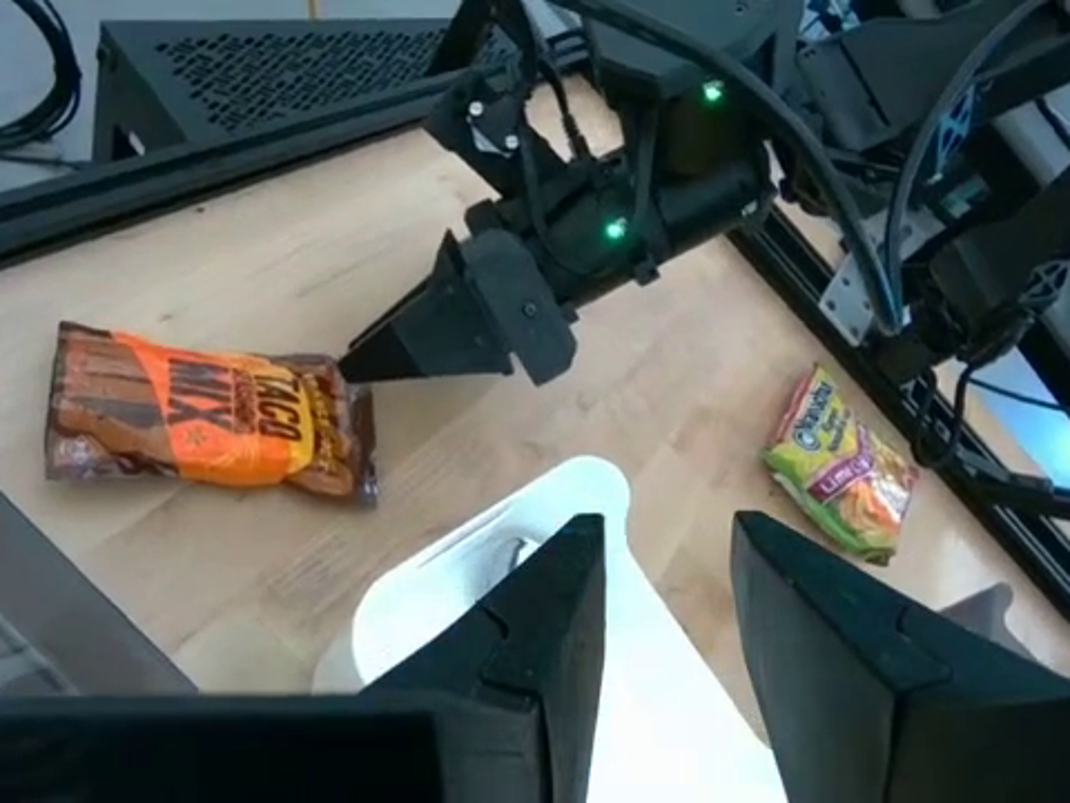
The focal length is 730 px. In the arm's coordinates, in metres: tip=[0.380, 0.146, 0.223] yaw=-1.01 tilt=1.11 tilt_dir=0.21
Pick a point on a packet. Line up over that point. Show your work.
Packet: pixel (206, 415)
Going straight down, the gripper lands at: (271, 773)
Error right in the image: about -0.062 m
Error up in the image: about 0.115 m
Image right, in the arm's axes = (cos(yaw), sin(yaw)) = (cos(-1.01), sin(-1.01)) = (0.532, -0.847)
Image up, in the arm's axes = (-sin(yaw), cos(yaw)) = (0.847, 0.532)
Move = error right * image right + error up * image up = -0.062 * (0.532, -0.847) + 0.115 * (0.847, 0.532) = (0.064, 0.114) m
New position = tip + move = (0.380, 0.146) + (0.064, 0.114) = (0.444, 0.260) m
Distance to move = sqrt(0.064^2 + 0.114^2) = 0.131 m
Lined up before the move (within 0.02 m)? 0.131 >= 0.02, so no
